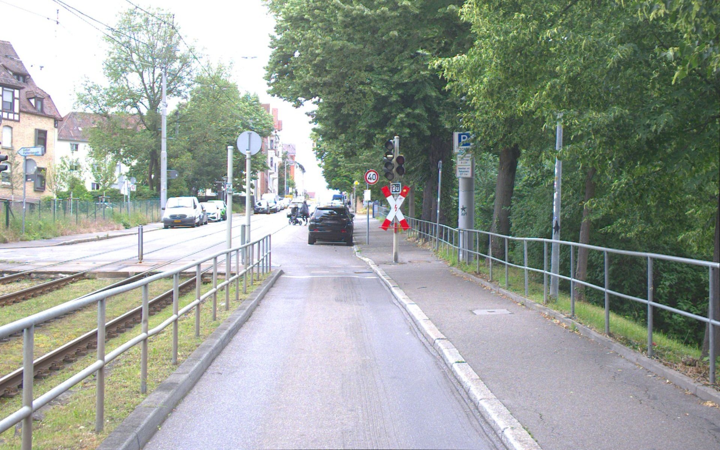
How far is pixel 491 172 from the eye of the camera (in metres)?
39.1

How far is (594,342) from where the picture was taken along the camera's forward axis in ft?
46.9

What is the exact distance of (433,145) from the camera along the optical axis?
151 feet

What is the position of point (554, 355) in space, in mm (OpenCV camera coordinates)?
(1993, 1363, 13040)

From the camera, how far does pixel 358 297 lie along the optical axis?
22.4 m

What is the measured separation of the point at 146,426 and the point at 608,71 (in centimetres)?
669

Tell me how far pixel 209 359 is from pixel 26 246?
31994mm

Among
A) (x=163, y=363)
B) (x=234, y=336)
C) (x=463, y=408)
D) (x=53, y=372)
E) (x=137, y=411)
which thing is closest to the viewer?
(x=137, y=411)

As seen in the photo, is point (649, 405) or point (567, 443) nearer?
point (567, 443)

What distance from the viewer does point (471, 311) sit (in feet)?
61.3

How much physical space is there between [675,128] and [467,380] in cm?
322

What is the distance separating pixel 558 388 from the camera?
10855 mm

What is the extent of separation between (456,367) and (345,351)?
1.91 m

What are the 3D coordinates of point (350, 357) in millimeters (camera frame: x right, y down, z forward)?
(-82, 1447, 13613)

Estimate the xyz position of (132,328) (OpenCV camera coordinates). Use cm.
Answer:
(-367, 176, 2100)

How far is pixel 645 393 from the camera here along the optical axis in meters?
10.5

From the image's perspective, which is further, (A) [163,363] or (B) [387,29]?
(B) [387,29]

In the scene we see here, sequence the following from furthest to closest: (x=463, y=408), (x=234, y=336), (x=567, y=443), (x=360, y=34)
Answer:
(x=360, y=34) > (x=234, y=336) > (x=463, y=408) > (x=567, y=443)

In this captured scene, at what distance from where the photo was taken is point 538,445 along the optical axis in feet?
27.1

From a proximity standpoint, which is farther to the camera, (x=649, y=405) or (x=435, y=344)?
(x=435, y=344)

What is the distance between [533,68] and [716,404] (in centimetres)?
512

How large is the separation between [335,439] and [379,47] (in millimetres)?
18470

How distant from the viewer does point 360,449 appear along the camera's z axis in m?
8.45
